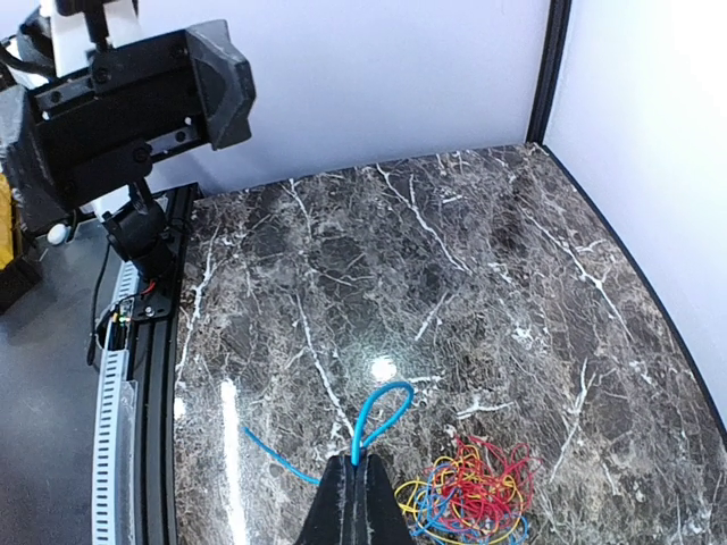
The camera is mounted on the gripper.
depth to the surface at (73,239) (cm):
66
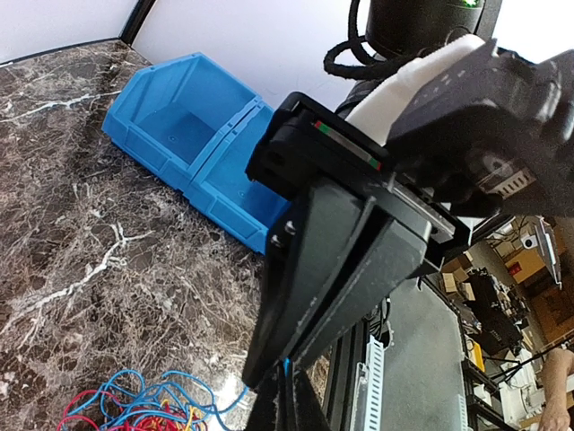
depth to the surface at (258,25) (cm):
58
